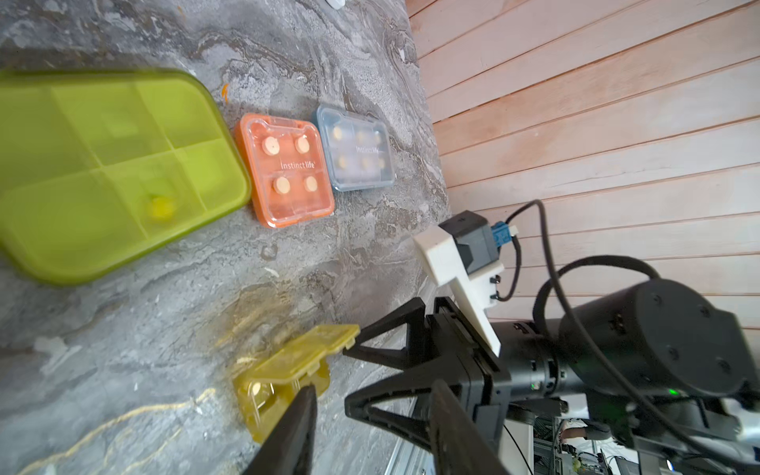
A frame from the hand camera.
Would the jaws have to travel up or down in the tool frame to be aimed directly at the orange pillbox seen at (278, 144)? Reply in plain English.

For pointing at the orange pillbox seen at (278, 144), the required vertical shift in gripper coordinates is up.

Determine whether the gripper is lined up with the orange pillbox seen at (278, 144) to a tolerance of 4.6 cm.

no

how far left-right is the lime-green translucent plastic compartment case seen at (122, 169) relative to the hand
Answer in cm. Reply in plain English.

Estimate: 10.2 cm left.

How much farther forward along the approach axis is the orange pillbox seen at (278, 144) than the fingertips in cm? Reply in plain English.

About 12.3 cm.

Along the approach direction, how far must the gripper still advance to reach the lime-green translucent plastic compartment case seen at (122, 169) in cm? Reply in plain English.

The lime-green translucent plastic compartment case seen at (122, 169): 4.7 cm.

